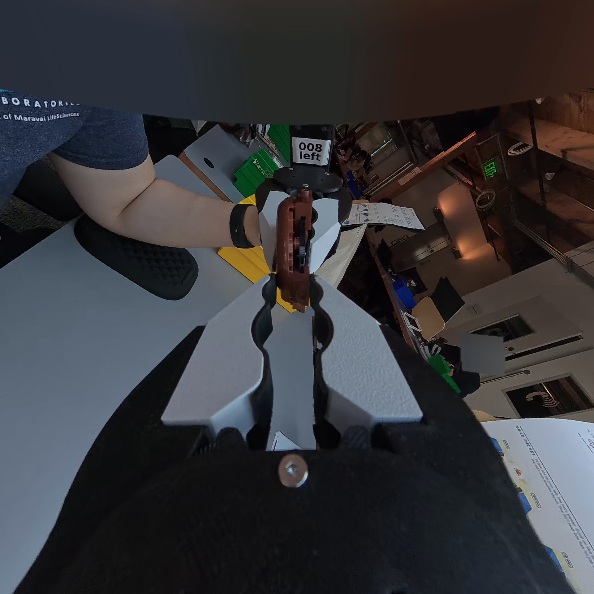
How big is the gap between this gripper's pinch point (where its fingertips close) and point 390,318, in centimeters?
233.5

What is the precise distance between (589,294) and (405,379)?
5.724 meters

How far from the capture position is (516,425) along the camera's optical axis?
0.429m

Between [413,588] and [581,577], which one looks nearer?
[413,588]

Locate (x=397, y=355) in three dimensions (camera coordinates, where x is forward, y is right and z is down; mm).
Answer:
(81, 33, 19)

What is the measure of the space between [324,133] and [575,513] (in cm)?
58.8

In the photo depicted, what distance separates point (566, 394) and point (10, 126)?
5.194 m

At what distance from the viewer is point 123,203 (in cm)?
34.4

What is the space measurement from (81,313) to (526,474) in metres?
0.682

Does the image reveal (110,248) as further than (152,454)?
Yes

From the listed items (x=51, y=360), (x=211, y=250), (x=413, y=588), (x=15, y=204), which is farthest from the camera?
(x=15, y=204)

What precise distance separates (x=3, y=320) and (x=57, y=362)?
0.064 m

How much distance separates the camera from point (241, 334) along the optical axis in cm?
9.0

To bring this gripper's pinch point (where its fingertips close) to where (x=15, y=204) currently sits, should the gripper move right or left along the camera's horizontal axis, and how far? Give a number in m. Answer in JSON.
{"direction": "left", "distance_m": 1.094}

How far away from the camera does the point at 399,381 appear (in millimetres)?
73

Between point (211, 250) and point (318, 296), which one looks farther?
point (211, 250)

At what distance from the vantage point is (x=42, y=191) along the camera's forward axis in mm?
410

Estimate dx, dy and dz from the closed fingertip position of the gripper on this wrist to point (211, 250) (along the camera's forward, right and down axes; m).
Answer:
(0.427, -0.198, -0.096)

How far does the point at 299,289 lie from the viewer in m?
0.141

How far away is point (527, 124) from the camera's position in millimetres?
3884

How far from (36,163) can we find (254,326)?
1.834ft

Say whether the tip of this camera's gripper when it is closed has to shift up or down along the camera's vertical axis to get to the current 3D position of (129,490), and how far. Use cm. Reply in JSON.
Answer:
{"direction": "down", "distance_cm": 5.3}

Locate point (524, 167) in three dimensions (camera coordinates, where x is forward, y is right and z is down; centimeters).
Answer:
(472.2, 430.6, -245.3)

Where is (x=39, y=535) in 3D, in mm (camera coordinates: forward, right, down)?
(216, -224, 207)

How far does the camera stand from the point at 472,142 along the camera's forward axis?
14.963ft

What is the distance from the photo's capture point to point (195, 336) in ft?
0.295

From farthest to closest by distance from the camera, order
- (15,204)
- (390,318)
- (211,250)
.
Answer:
(390,318), (15,204), (211,250)
